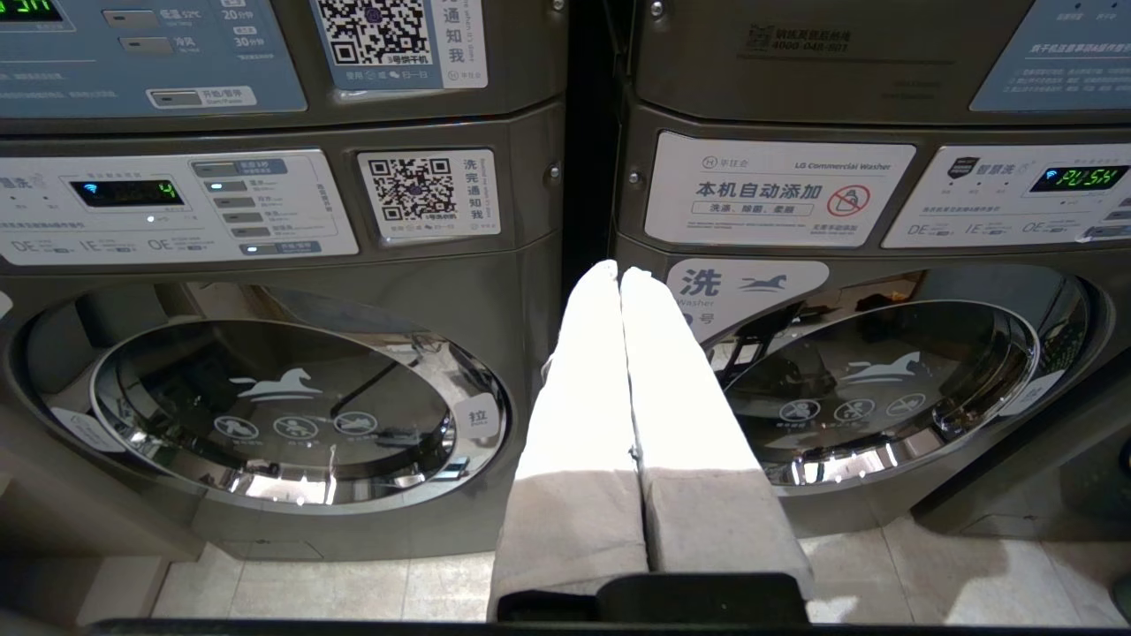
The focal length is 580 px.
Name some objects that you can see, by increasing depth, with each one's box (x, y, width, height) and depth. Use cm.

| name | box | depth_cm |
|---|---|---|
| gray washing machine | [0, 0, 567, 135] | 34.7 |
| gray washing machine | [614, 0, 517, 535] | 49.7 |
| gray washing machine | [0, 102, 563, 458] | 62.1 |
| gray washing machine | [913, 351, 218, 190] | 95.7 |

